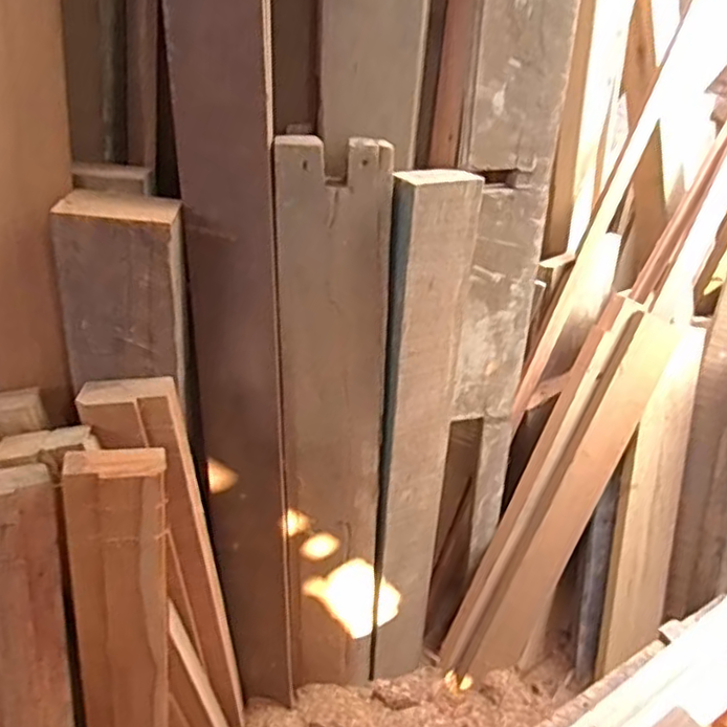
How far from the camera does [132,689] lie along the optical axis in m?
0.876

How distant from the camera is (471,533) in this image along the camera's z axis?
125.3 centimetres

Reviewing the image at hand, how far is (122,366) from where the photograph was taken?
2.804 feet

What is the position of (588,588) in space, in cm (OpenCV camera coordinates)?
(44.7, 44.7, 130.9)

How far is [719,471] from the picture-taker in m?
1.255

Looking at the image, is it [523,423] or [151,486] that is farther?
[523,423]

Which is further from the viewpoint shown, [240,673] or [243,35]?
[240,673]

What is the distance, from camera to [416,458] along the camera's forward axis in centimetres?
103.2

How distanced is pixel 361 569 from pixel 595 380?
1.725ft

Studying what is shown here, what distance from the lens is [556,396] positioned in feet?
4.008

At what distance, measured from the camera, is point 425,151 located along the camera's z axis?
92.0cm

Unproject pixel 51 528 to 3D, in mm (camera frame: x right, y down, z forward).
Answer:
(-338, 181, 767)

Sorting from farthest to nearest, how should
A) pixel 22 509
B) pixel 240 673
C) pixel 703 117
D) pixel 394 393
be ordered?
pixel 703 117
pixel 240 673
pixel 394 393
pixel 22 509

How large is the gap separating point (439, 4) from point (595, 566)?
1.009m

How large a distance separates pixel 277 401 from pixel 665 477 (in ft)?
2.601

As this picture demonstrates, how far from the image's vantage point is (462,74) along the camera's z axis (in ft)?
2.822

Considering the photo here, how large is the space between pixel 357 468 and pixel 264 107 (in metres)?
0.494

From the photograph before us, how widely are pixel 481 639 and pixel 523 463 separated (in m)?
0.362

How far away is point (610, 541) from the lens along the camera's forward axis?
1.284 meters

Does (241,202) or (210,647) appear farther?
(210,647)

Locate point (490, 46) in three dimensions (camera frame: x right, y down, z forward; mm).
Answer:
(152, -374, 834)

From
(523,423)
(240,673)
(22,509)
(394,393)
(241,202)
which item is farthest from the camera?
(523,423)

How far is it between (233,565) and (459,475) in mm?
440
